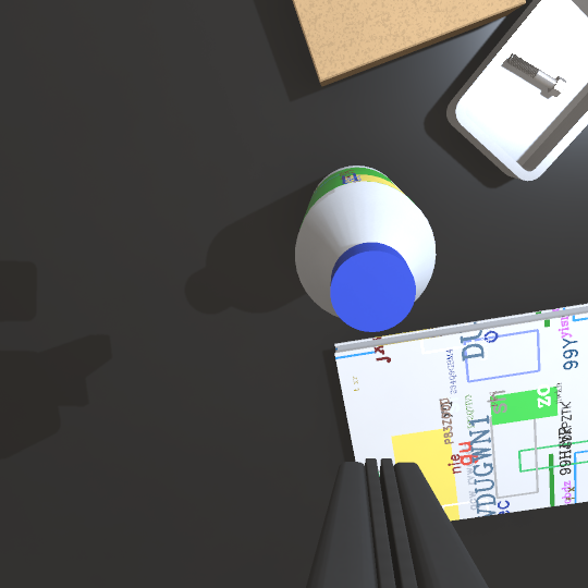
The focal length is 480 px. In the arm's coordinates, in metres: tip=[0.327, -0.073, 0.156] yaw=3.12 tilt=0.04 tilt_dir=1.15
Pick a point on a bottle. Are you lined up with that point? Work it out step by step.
Bottle: at (366, 268)
Going straight down, the gripper lands at: (355, 297)
Error right in the image ≈ 0.004 m
Error up in the image ≈ 0.011 m
Image right, in the arm's axes = (cos(yaw), sin(yaw)) = (cos(3.12), sin(3.12)) = (-1.000, 0.022)
Image up, in the arm's axes = (-sin(yaw), cos(yaw)) = (-0.022, -1.000)
Move = error right × image right + error up × image up = 0.004 × (-1.000, 0.022) + 0.011 × (-0.022, -1.000) = (-0.004, -0.011) m
New position = tip + move = (0.327, -0.073) + (-0.004, -0.011) = (0.323, -0.084) m
Distance to move = √((-0.004)² + (-0.011)²) = 0.012 m
Lined up (within 0.02 m)? 0.012 < 0.02, so yes
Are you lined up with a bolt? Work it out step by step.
Bolt: at (539, 75)
Going straight down, the gripper lands at: (355, 297)
Error right in the image ≈ 0.111 m
Error up in the image ≈ 0.087 m
Image right, in the arm's axes = (cos(yaw), sin(yaw)) = (cos(3.12), sin(3.12)) = (-1.000, 0.022)
Image up, in the arm's axes = (-sin(yaw), cos(yaw)) = (-0.022, -1.000)
Move = error right × image right + error up × image up = 0.111 × (-1.000, 0.022) + 0.087 × (-0.022, -1.000) = (-0.113, -0.085) m
New position = tip + move = (0.327, -0.073) + (-0.113, -0.085) = (0.214, -0.158) m
Distance to move = √((-0.113)² + (-0.085)²) = 0.141 m
Lined up (within 0.02 m)? 0.141 ≥ 0.02, so no
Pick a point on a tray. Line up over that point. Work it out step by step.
Tray: at (566, 51)
Going straight down, the gripper lands at: (355, 297)
Error right in the image ≈ 0.128 m
Error up in the image ≈ 0.102 m
Image right, in the arm's axes = (cos(yaw), sin(yaw)) = (cos(3.12), sin(3.12)) = (-1.000, 0.022)
Image up, in the arm's axes = (-sin(yaw), cos(yaw)) = (-0.022, -1.000)
Move = error right × image right + error up × image up = 0.128 × (-1.000, 0.022) + 0.102 × (-0.022, -1.000) = (-0.130, -0.099) m
New position = tip + move = (0.327, -0.073) + (-0.130, -0.099) = (0.197, -0.172) m
Distance to move = √((-0.130)² + (-0.099)²) = 0.163 m
Lined up before the move (within 0.02 m)? 0.163 ≥ 0.02, so no
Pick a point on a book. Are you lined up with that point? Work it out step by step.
Book: at (524, 404)
Going straight down, the gripper lands at: (355, 297)
Error right in the image ≈ 0.133 m
Error up in the image ≈ -0.131 m
Image right, in the arm's axes = (cos(yaw), sin(yaw)) = (cos(3.12), sin(3.12)) = (-1.000, 0.022)
Image up, in the arm's axes = (-sin(yaw), cos(yaw)) = (-0.022, -1.000)
Move = error right × image right + error up × image up = 0.133 × (-1.000, 0.022) + (-0.131) × (-0.022, -1.000) = (-0.130, 0.134) m
New position = tip + move = (0.327, -0.073) + (-0.130, 0.134) = (0.197, 0.061) m
Distance to move = √((-0.130)² + 0.134²) = 0.187 m
Lined up (within 0.02 m)? 0.187 ≥ 0.02, so no
